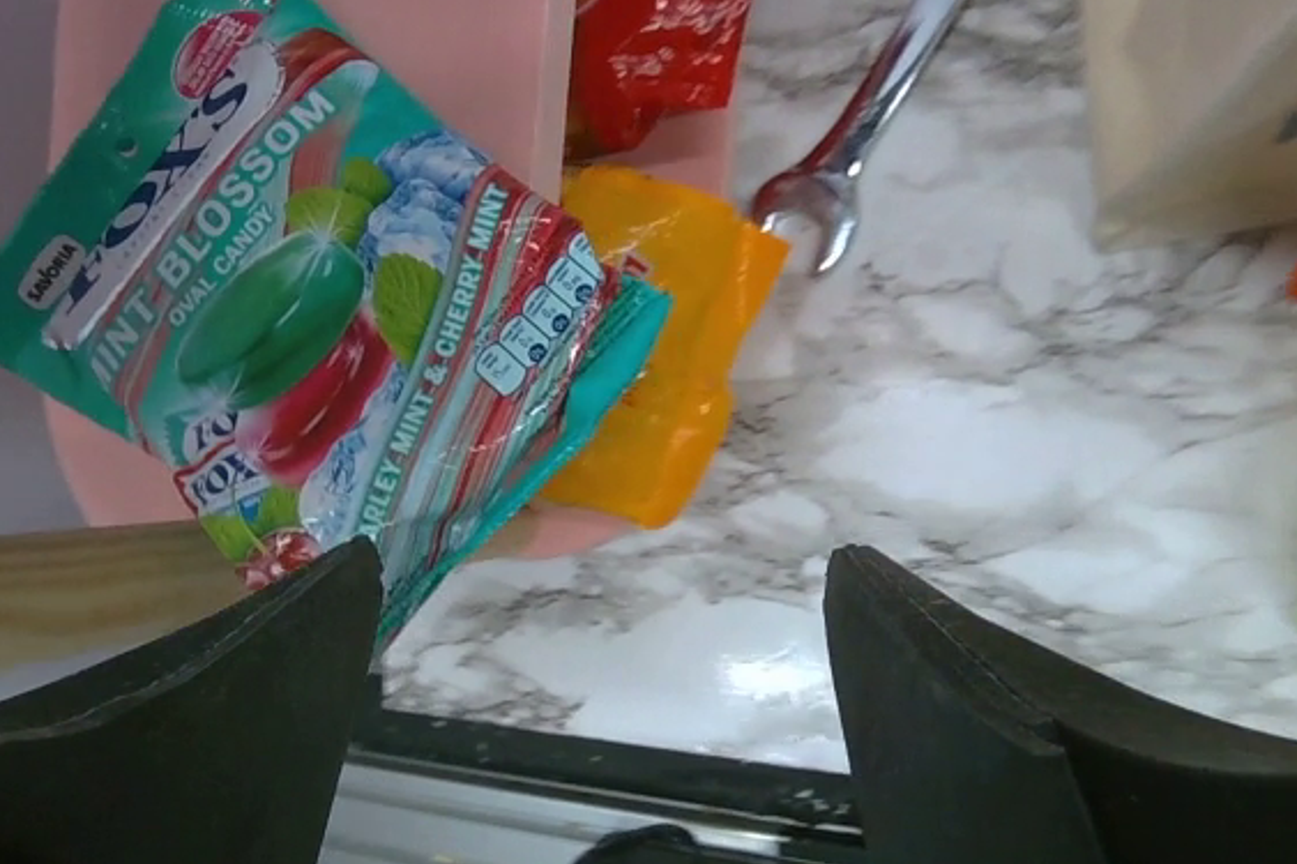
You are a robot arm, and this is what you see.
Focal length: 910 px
[request] Suppose this picture is shown in an ordinary, unmirrored preview. Does the candy packet at 275,275 appear on the right or left side of the yellow packet at 678,236?
[reply] left
[request] If a laser dot intended for the yellow packet at 678,236 fell on the candy packet at 275,275, would the dot be off to the right or left of where it should be?
[reply] left
[request] In a nearest-first ordering of the candy packet at 275,275 and the yellow packet at 678,236 by distance from the camera, would placing the yellow packet at 678,236 second be correct or wrong?
[reply] correct
